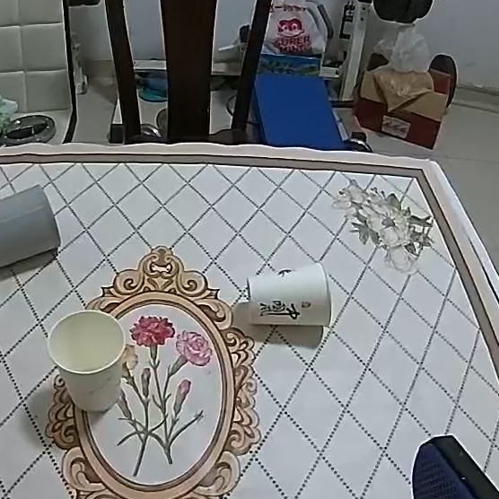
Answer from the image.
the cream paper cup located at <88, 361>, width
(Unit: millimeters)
Approximately 67 mm.
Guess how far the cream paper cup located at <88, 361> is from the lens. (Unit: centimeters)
Approximately 50.5 cm.
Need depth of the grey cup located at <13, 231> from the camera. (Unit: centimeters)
Approximately 65.0 cm.
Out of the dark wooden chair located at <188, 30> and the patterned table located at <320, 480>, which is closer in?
The patterned table.
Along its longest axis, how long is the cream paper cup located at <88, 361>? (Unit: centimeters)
Approximately 9.5 cm.
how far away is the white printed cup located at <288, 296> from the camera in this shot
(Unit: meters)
Approximately 0.598 m.
